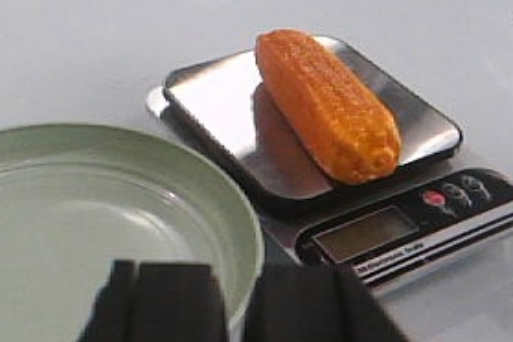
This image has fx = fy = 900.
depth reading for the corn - 18 in
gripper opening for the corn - 2 in
